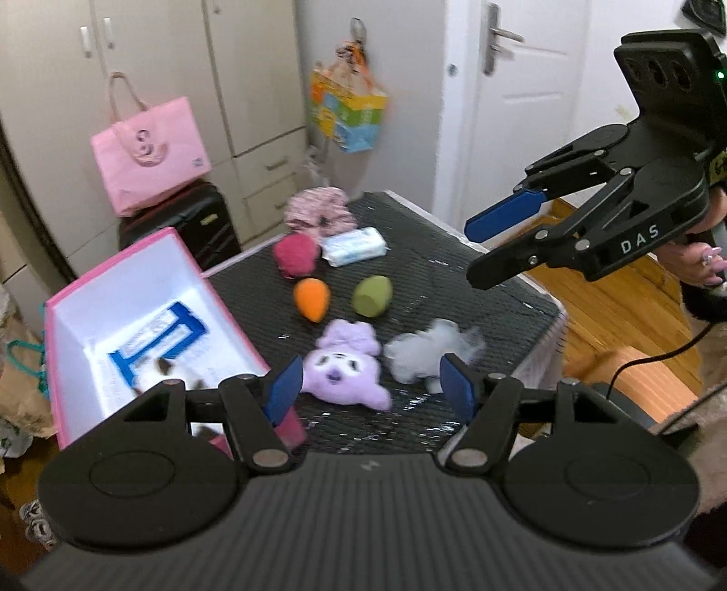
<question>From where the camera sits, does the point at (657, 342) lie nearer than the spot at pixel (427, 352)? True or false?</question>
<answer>False</answer>
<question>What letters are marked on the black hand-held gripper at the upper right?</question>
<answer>The letters DAS are printed on it in white.</answer>
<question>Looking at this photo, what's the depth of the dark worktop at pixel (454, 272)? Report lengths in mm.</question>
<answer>469 mm</answer>
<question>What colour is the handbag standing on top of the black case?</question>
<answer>Pink</answer>
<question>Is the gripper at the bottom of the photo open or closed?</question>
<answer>It is open.</answer>
